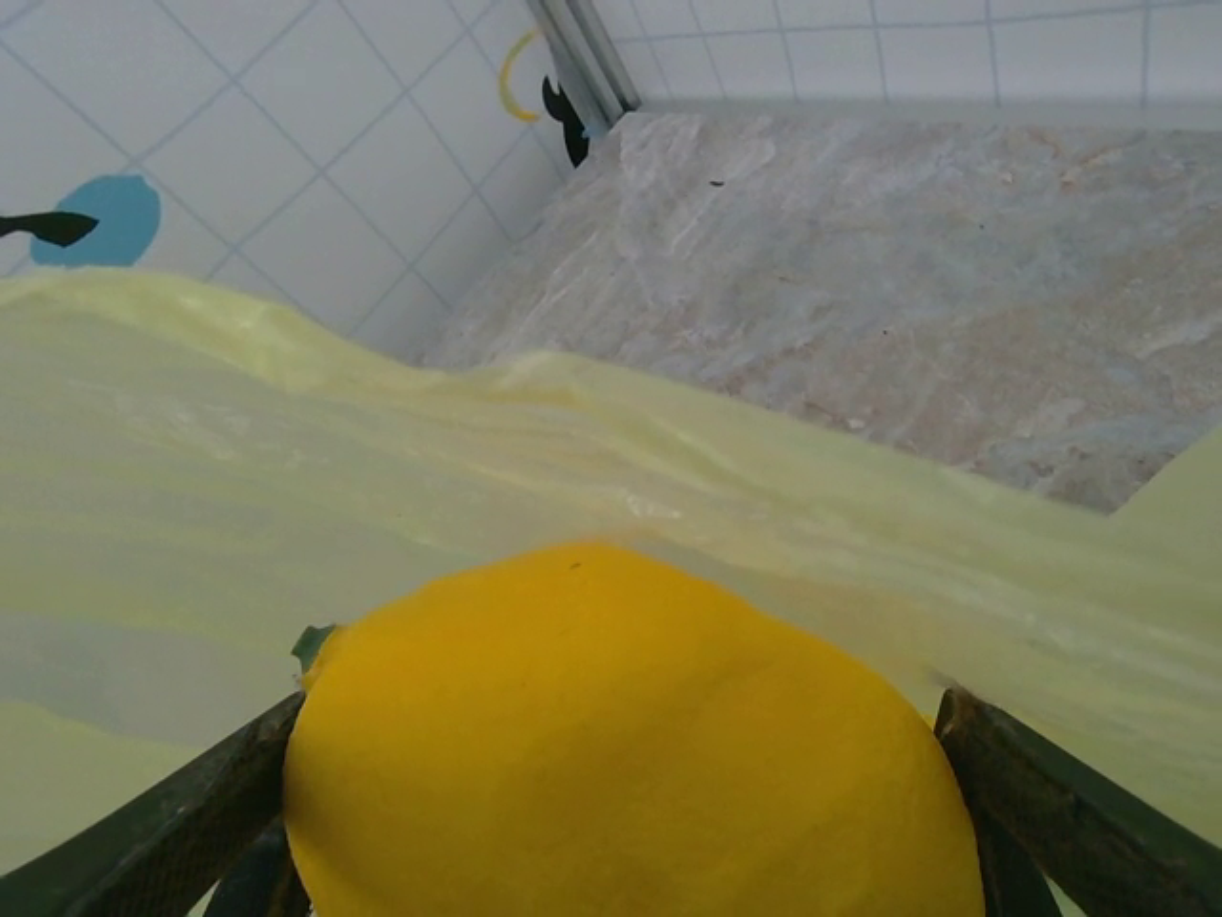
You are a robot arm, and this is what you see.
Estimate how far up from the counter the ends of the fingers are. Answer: about 20 centimeters
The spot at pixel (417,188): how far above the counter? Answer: about 6 centimeters
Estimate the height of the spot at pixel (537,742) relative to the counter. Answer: about 23 centimeters
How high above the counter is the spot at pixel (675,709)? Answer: about 22 centimeters
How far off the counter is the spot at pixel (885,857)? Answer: about 21 centimeters
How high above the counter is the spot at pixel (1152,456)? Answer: about 0 centimeters
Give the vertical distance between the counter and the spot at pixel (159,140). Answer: about 20 centimeters
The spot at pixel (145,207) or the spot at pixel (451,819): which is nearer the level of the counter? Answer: the spot at pixel (145,207)
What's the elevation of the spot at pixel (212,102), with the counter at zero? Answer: about 20 centimeters
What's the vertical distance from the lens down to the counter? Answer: about 29 centimeters
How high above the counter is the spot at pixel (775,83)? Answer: about 0 centimeters
